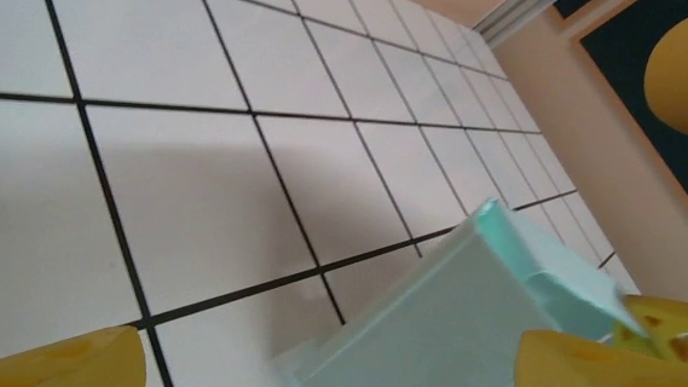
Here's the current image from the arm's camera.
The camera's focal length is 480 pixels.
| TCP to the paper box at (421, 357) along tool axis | 52 mm. |
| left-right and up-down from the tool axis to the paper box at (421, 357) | 32 mm to the right; 57 mm down. |
